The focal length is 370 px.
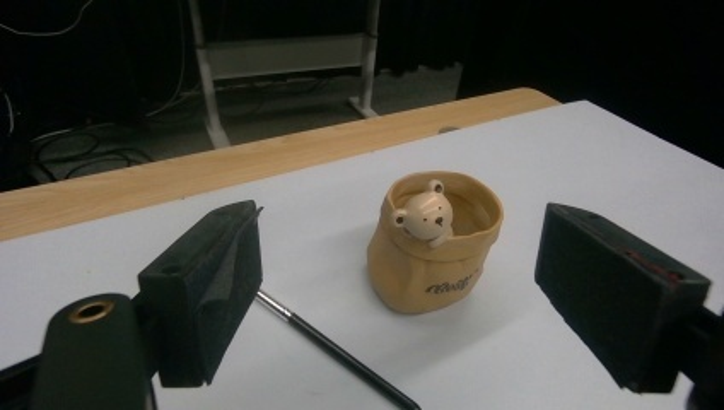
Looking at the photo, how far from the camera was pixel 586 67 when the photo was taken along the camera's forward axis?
0.849 meters

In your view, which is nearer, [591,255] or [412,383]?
[591,255]

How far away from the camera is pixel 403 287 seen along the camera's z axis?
0.797 feet

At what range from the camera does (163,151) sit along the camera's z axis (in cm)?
152.6

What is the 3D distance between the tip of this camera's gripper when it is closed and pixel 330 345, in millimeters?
155

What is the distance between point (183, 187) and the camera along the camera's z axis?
0.374 meters

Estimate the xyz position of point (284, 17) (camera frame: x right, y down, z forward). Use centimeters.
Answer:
(-32.3, -78.8, 155.3)

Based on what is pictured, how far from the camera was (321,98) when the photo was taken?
6.564 ft

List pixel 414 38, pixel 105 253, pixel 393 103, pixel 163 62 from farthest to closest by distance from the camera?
pixel 414 38 > pixel 393 103 > pixel 163 62 > pixel 105 253

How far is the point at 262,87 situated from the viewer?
6.618ft

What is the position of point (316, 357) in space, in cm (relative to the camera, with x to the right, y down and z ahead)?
(-2.8, 9.8, 23.5)

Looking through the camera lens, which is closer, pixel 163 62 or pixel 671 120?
pixel 671 120

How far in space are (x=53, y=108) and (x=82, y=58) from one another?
38.4 cm

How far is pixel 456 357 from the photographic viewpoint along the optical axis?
24.3 cm

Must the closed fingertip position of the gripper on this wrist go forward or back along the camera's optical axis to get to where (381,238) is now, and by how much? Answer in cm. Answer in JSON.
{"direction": "forward", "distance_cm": 14.1}

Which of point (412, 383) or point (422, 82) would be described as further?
point (422, 82)

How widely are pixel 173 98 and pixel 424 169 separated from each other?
169.6 centimetres

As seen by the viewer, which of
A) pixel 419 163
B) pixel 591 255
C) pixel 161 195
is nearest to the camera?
pixel 591 255

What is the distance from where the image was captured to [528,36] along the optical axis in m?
1.106

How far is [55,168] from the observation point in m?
1.379

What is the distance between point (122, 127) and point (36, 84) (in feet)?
1.178

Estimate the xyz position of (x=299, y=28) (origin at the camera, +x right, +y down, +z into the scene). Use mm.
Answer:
(-266, -769, 1605)

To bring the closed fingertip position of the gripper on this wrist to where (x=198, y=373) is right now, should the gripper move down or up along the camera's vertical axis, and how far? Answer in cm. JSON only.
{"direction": "down", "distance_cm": 2.5}

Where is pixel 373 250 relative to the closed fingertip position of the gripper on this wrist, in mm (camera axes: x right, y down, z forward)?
(-2, 26, 154)

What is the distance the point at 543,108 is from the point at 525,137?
0.169 metres

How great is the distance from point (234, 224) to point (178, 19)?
1.561 metres

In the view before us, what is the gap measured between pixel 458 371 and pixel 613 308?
18.5 cm
